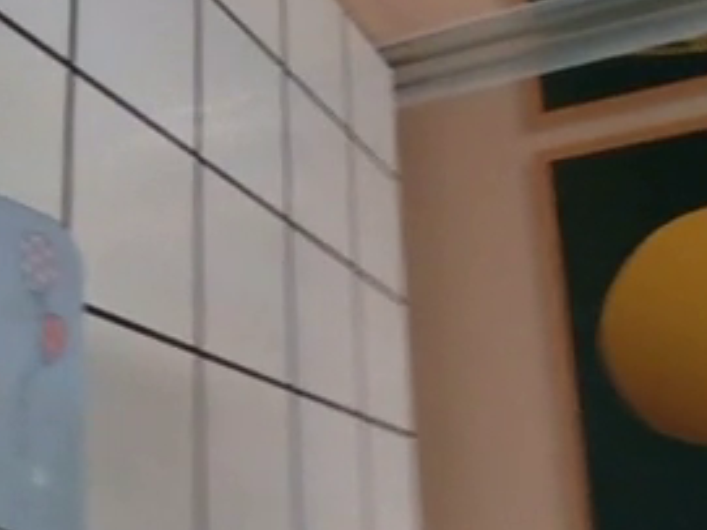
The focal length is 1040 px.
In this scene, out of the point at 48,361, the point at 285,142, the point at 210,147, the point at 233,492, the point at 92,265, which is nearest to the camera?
the point at 48,361

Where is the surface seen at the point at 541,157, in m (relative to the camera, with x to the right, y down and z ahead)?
(0.151, -0.085, 0.834)

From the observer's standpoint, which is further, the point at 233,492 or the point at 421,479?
the point at 421,479

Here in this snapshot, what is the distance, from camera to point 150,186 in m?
0.471

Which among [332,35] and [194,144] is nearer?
[194,144]

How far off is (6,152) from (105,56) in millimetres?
91

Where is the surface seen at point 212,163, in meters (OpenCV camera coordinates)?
(-0.072, -0.051, 0.532)

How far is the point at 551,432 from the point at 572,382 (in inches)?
1.59

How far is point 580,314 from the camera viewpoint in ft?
2.569

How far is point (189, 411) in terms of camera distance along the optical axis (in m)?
0.468

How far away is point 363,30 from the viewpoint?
0.814m

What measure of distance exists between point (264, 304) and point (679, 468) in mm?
346

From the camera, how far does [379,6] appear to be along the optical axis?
821 mm

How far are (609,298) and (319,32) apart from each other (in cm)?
29.1

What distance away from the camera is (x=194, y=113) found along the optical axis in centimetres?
52.3

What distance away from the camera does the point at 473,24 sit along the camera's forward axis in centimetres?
85.1

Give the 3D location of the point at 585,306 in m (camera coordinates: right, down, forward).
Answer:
(0.176, 0.032, 0.784)

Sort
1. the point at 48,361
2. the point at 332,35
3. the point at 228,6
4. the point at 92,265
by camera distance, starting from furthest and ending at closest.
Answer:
the point at 332,35, the point at 228,6, the point at 92,265, the point at 48,361

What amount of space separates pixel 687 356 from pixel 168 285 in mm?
429

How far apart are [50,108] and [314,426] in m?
0.253

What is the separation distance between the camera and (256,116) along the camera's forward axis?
589 mm

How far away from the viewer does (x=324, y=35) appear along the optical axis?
715 millimetres

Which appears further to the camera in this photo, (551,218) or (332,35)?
(551,218)
